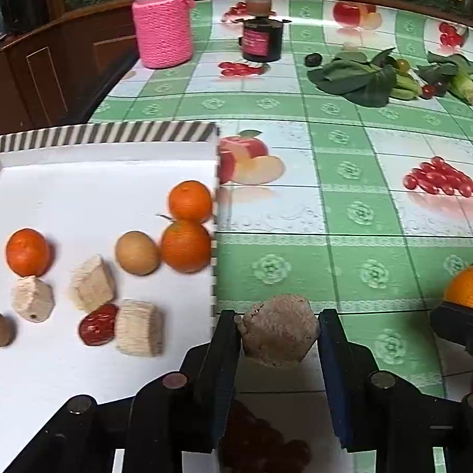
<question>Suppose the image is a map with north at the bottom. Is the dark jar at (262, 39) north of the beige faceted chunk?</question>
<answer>no</answer>
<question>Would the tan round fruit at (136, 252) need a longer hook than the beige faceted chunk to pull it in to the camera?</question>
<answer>yes</answer>
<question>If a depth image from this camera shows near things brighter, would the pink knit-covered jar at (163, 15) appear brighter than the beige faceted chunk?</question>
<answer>no</answer>
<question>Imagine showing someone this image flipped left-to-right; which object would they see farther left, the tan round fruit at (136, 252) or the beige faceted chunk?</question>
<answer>the beige faceted chunk</answer>
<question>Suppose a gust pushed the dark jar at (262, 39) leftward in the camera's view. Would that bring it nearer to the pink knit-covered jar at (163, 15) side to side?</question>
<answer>yes</answer>
